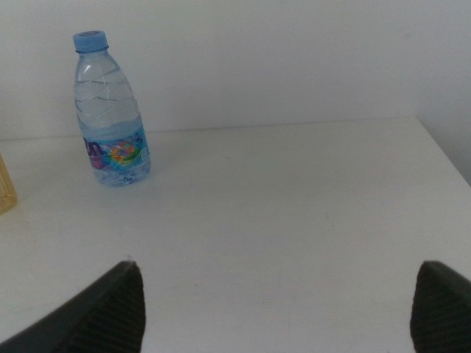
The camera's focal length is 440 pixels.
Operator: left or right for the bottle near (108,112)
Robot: Left
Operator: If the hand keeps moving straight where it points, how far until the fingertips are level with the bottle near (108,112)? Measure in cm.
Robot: 36.8 cm
